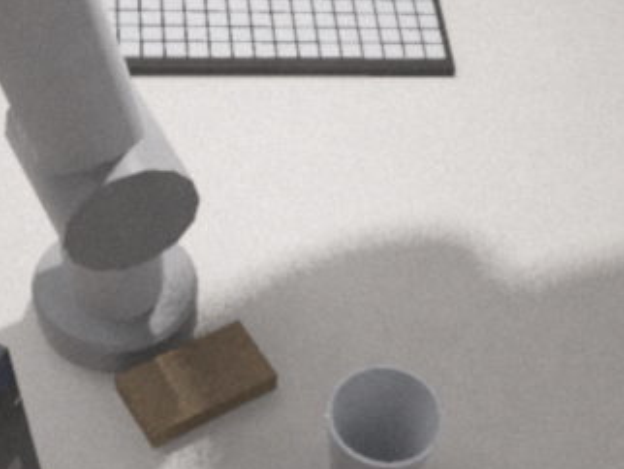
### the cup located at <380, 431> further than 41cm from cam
Yep

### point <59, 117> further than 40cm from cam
Yep

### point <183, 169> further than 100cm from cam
Nope

